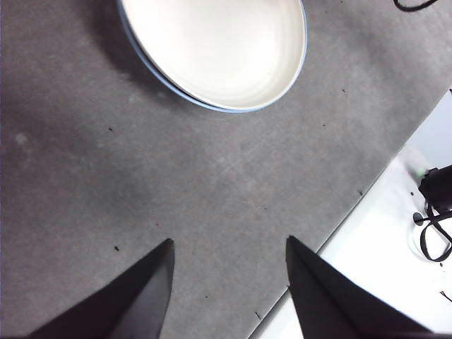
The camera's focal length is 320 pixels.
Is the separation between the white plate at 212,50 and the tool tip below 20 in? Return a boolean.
true
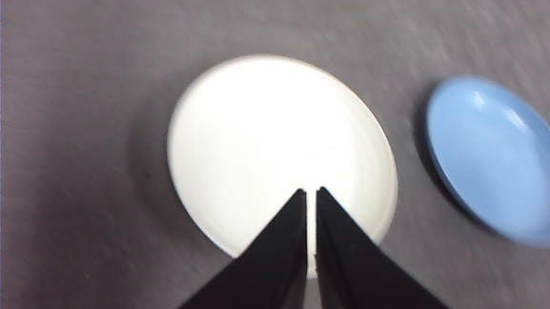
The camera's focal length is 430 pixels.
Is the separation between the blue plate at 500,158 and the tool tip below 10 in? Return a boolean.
false
